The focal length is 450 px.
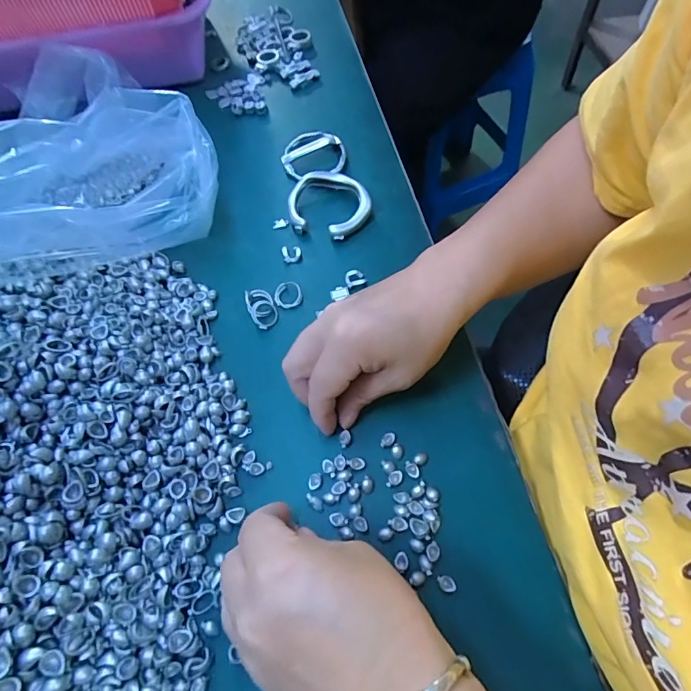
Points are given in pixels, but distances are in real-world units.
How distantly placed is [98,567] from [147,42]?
444 mm

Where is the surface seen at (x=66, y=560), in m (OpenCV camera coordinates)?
(-0.154, 0.119, 0.254)

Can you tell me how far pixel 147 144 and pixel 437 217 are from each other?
2.610 ft

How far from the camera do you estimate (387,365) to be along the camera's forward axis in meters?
0.261

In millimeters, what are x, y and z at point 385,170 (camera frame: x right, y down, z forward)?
(36, -159, 408)

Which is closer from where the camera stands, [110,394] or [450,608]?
[450,608]

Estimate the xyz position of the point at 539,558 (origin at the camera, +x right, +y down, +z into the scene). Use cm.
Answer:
(11.0, 12.0, 25.5)

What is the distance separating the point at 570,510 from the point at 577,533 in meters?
0.010

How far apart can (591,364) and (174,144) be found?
14.61 inches

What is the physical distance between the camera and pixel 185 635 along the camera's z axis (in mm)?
247

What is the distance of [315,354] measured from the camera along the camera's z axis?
0.273 m

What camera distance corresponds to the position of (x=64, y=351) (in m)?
0.302

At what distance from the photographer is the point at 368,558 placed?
0.662 feet

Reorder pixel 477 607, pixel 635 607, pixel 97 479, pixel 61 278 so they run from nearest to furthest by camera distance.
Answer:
pixel 635 607 < pixel 477 607 < pixel 97 479 < pixel 61 278

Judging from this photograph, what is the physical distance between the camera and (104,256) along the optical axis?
0.360m

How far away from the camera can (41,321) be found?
31.0 centimetres

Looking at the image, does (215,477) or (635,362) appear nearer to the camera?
(635,362)

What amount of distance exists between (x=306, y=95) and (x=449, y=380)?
348mm

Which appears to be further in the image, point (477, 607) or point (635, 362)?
point (477, 607)

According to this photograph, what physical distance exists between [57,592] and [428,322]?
242 mm

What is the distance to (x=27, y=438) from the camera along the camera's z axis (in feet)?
0.926

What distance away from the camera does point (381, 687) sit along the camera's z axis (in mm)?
164

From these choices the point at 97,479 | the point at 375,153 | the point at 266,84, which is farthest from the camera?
the point at 266,84
